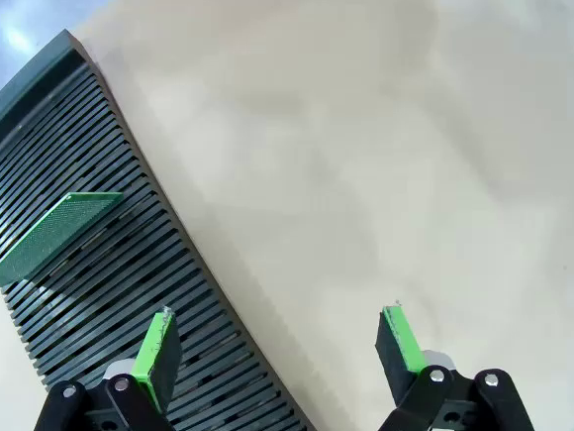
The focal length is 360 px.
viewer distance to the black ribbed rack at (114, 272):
234 mm
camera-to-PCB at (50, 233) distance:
202 mm
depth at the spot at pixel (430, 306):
235 mm
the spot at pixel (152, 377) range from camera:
98 mm
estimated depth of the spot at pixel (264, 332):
242 mm
